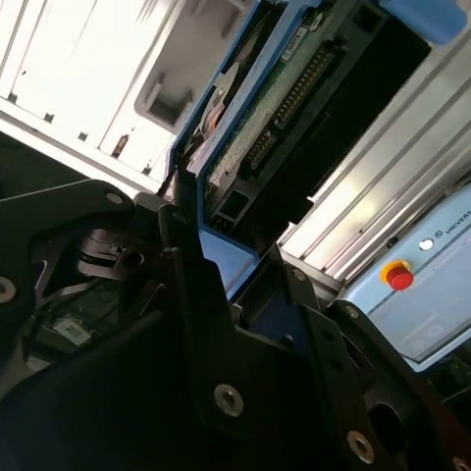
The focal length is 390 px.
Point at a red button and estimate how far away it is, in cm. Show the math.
Location: (399, 277)
Edge pixels: (391, 287), (407, 270)
Span in the image = √((407 - 391)² + (287 - 270)²) = 23 px
Physical span ≈ 2.8 cm
Distance from the camera = focal length · physical span / span in the image = 390 · 2.8 / 23 = 47.5 cm
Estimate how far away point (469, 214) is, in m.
0.448
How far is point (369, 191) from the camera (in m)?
0.475
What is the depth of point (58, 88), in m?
0.401
